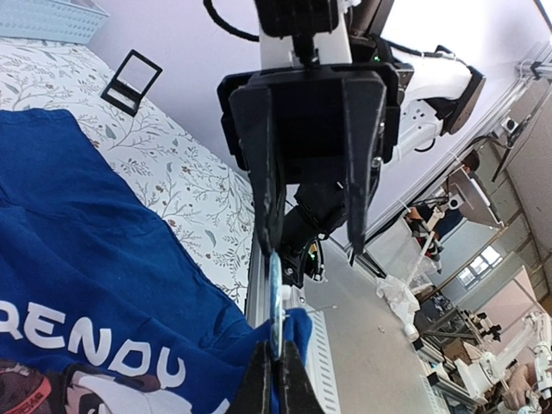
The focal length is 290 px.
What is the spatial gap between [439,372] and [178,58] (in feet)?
3.164

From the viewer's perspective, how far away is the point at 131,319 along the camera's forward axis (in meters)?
0.168

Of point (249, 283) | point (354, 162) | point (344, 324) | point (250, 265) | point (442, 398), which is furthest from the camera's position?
point (442, 398)

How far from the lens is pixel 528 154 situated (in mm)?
2739

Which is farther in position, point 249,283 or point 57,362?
point 249,283

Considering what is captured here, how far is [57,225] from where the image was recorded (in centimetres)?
19.3

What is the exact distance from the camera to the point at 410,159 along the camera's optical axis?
0.661 metres

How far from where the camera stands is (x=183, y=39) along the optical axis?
0.541m

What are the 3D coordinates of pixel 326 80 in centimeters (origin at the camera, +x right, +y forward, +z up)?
(2.6, 13.5, 6.0)

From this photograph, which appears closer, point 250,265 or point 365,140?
point 365,140

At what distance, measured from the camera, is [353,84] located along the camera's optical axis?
5.03 inches

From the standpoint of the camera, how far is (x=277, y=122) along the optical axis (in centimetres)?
15.3

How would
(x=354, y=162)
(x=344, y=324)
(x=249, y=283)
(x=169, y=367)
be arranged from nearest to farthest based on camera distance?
(x=354, y=162)
(x=169, y=367)
(x=249, y=283)
(x=344, y=324)

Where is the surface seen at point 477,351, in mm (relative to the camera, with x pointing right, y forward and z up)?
(1661, 1784, -1210)

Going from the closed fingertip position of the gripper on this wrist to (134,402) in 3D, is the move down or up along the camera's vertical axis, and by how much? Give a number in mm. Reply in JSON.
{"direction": "down", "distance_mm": 51}

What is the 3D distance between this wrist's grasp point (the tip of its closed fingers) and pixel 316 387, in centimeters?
24.7

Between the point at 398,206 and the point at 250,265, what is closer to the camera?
the point at 250,265

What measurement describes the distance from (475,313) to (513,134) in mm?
3454

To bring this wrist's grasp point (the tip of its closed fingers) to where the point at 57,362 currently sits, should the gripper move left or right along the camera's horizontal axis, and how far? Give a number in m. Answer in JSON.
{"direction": "left", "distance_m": 0.129}

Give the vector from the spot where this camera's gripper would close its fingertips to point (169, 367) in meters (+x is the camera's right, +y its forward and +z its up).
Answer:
(-0.060, 0.051, -0.044)

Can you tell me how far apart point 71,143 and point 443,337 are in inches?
134.73

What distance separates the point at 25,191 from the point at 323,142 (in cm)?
23.7

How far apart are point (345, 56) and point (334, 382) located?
1.136 ft

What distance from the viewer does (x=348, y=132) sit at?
117 mm

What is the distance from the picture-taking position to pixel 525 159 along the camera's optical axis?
2.835m

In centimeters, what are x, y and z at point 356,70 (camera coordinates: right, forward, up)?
(4.6, 14.6, 7.3)
